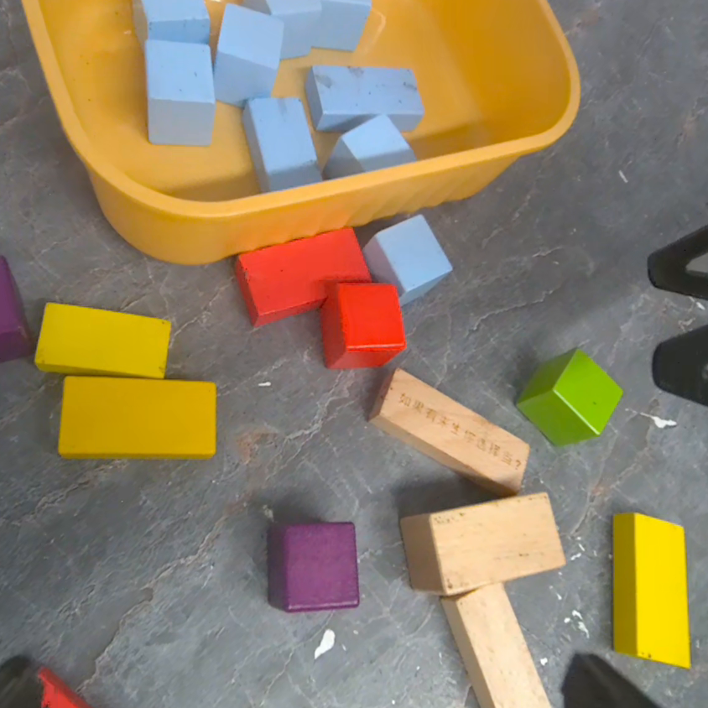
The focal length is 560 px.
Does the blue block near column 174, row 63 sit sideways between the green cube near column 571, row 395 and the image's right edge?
no
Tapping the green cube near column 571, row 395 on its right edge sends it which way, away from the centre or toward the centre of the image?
toward the centre
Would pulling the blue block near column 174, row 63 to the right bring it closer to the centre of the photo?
yes
